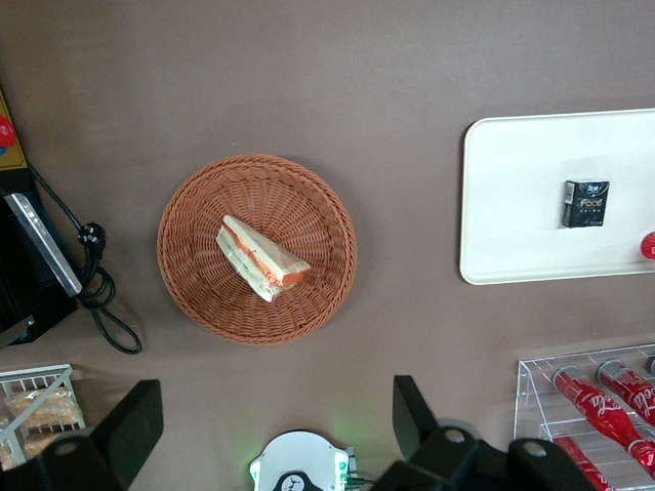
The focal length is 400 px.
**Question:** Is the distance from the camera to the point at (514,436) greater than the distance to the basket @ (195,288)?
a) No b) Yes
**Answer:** b

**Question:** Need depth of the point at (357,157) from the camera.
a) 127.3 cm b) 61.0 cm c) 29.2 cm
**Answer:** b

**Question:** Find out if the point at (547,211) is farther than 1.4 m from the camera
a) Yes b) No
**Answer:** b

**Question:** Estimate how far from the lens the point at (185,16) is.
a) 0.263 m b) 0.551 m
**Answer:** b

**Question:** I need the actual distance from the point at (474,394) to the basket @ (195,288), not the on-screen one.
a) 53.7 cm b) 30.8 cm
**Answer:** a

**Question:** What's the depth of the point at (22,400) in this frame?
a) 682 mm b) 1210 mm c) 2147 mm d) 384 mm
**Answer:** a

